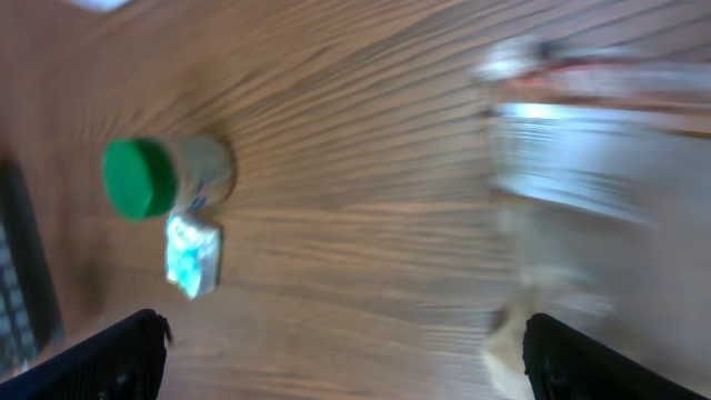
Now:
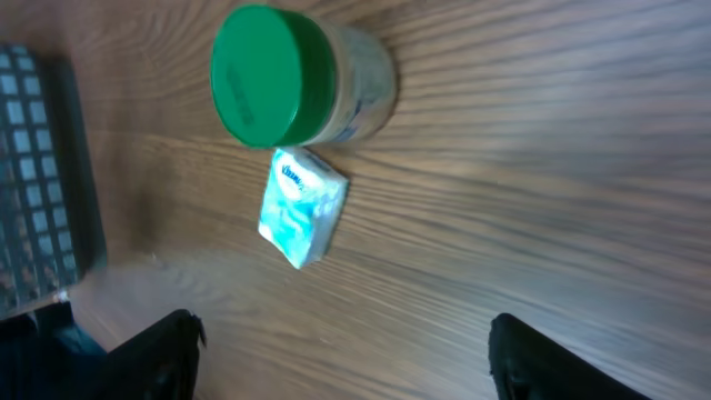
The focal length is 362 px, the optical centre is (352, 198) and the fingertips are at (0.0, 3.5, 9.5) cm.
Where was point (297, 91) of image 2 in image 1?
[147, 186]
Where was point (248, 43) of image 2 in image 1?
[120, 161]
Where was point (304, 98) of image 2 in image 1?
[155, 188]
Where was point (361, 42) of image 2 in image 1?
[198, 146]
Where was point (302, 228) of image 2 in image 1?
[191, 268]
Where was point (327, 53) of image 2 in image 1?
[167, 160]
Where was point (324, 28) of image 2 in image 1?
[168, 144]
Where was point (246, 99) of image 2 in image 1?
[126, 192]
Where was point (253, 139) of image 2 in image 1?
[135, 216]
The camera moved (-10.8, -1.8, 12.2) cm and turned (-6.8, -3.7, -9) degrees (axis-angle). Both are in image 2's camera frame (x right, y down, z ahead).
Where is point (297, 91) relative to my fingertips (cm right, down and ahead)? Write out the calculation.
In image 1: (147, 186)
Lens distortion: small
Corrected for the turn = (147, 186) rotated by (6.8, 3.7, 9) degrees = (181, 114)
Disparity in x = 181 - 297 = -116 px
Pixels from centre = 181 - 352 = -171 px
Depth = (focal length * move right - pixels from centre * move ahead) / disparity = (362 * (-10.8) - (-171) * 12.2) / (-116) = (-3909.6 - (-2086.2)) / (-116) = -1823.4 / (-116) = 15.7 cm
Right of the camera = (x - centre x) * depth / focal length = (297 - 352) * 15.7 / 362 = -2.4 cm
Down from the camera = (y - centre y) * depth / focal length = (91 - 198) * 15.7 / 362 = -4.6 cm
From the fingertips = (right, down, depth) - fingertips = (-2.4, -4.6, 15.7) - (0.0, 3.5, 9.5) = (-2.4, -8.1, 6.2) cm
Would closing now pinch that exact spot? no
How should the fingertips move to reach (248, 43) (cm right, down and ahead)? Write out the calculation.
In image 1: (120, 161)
Lens distortion: small
Corrected for the turn = (120, 161) rotated by (6.8, 3.7, 9) degrees = (158, 85)
Disparity in x = 158 - 248 = -90 px
Pixels from centre = 158 - 352 = -194 px
Depth = (focal length * move right - pixels from centre * move ahead) / disparity = (362 * (-10.8) - (-194) * 12.2) / (-90) = (-3909.6 - (-2366.8)) / (-90) = -1542.8 / (-90) = 17.1 cm
Right of the camera = (x - centre x) * depth / focal length = (248 - 352) * 17.1 / 362 = -4.9 cm
Down from the camera = (y - centre y) * depth / focal length = (43 - 198) * 17.1 / 362 = -7.3 cm
From the fingertips = (right, down, depth) - fingertips = (-4.9, -7.3, 17.1) - (0.0, 3.5, 9.5) = (-4.9, -10.8, 7.6) cm
Would closing now pinch that exact spot? no
